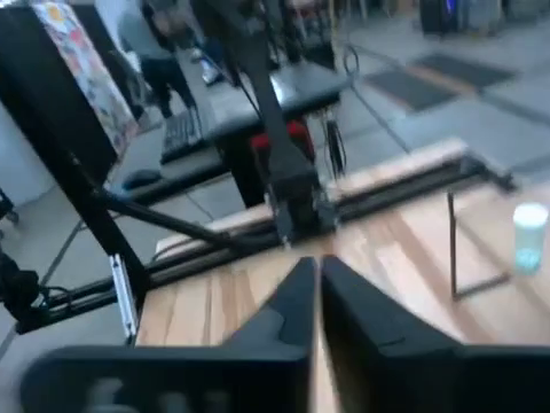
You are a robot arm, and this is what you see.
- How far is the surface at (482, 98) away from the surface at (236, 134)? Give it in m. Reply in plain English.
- Going straight from the surface at (482, 98) to the surface at (236, 134) covers 2.680 metres.
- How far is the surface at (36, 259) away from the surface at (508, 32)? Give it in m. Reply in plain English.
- Going straight from the surface at (36, 259) to the surface at (508, 32) covers 5.168 metres.
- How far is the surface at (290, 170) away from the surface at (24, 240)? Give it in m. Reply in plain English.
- Going straight from the surface at (290, 170) to the surface at (24, 240) covers 3.393 metres.
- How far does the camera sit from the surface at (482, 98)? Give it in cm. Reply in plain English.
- In camera coordinates, the surface at (482, 98) has a depth of 293.0 centimetres.
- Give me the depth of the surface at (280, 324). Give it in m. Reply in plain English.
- The estimated depth of the surface at (280, 324) from the camera is 0.065 metres.
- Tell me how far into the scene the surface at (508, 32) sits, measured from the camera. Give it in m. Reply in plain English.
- Relative to the camera, the surface at (508, 32) sits at a depth of 4.078 metres.
